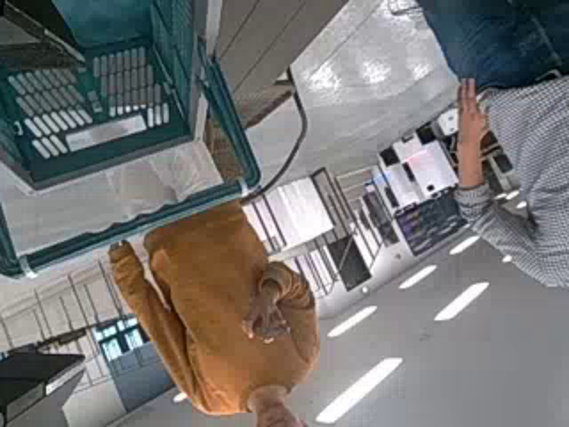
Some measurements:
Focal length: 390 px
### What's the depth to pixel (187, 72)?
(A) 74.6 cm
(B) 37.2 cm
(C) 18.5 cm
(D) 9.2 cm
B

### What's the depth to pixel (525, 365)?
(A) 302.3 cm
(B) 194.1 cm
A

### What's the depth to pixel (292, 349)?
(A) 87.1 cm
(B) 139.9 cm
B

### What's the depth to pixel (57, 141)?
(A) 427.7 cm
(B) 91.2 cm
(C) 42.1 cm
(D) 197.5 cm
C

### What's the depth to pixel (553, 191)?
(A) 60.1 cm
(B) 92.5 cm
B

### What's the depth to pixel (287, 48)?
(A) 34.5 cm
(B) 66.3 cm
B

